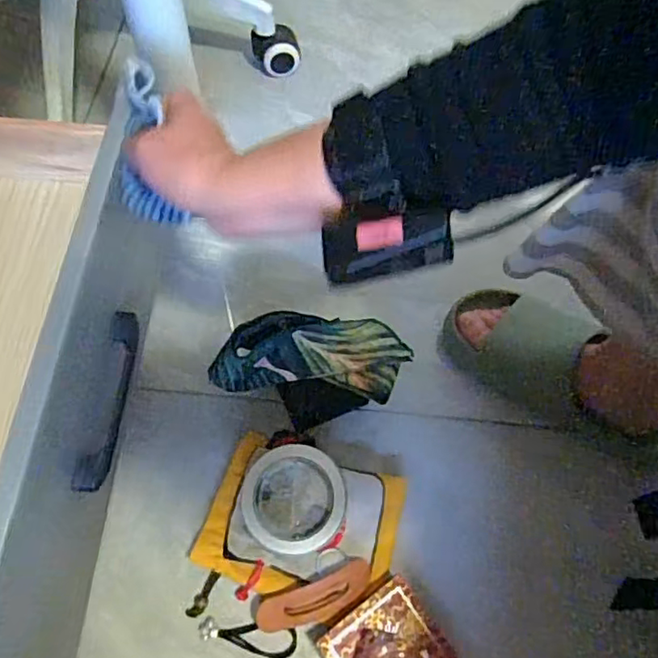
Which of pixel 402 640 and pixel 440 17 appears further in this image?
pixel 440 17

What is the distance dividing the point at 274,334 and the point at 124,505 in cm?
21.0

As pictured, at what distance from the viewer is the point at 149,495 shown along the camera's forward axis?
56.0cm

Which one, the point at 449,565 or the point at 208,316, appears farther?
the point at 208,316

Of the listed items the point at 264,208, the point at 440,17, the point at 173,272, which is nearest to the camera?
the point at 264,208

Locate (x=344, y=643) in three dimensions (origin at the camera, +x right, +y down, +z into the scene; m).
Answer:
(0.013, 0.252, 0.477)

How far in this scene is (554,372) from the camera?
593 millimetres

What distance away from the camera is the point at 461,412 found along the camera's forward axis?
608 mm

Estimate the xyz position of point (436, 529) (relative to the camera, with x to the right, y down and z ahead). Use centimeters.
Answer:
(9.9, 18.5, 55.2)

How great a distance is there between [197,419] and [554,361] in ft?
1.18

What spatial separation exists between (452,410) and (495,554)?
0.463 ft

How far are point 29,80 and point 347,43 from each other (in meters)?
0.43

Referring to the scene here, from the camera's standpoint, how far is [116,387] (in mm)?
401

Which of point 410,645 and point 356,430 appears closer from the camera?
point 410,645

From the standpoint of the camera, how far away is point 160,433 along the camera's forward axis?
0.59 metres

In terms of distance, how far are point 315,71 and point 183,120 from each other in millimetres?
510

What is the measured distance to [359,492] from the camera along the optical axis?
545 mm

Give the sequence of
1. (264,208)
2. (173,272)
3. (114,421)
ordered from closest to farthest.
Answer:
1. (264,208)
2. (114,421)
3. (173,272)

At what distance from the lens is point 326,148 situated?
1.083 ft

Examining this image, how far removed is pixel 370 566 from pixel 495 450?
168mm

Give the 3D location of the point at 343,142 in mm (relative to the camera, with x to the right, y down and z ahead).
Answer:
(8, -103, 328)

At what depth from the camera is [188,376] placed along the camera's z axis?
61.0 centimetres

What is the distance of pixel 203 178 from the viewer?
1.128ft
